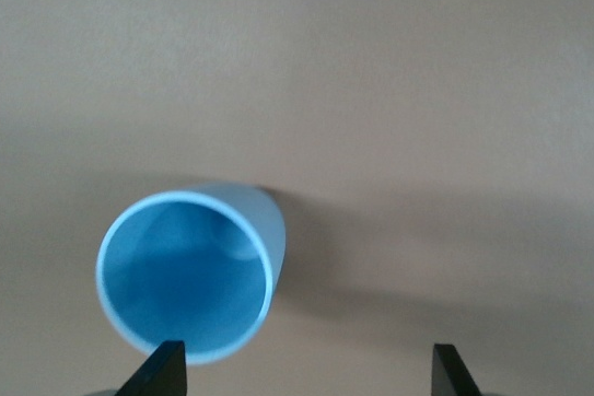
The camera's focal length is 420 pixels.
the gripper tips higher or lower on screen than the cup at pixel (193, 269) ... lower
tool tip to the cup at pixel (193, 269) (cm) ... 13
